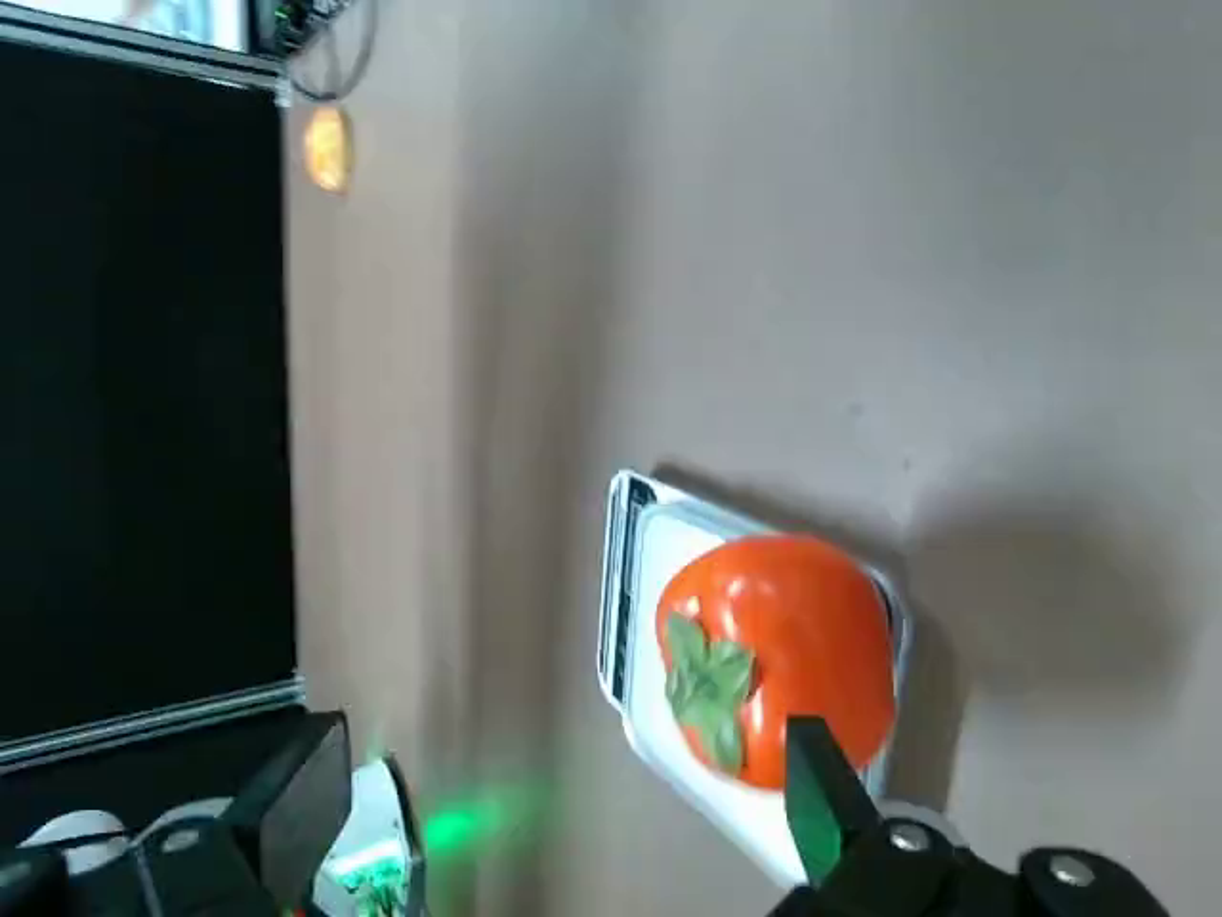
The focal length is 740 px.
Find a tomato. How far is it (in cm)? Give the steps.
Position in the image: (774, 619)
Edges: (666, 679), (888, 642)
Size in the image = √((888 − 666)² + (679 − 642)²) = 225 px
Physical size ≈ 7.5 cm
Depth = focal length × physical size / size in the image = 740 × 7.5 / 225 = 24.7 cm
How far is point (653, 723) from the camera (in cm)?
39.2
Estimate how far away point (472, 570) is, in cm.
67.4
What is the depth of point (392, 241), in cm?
80.1
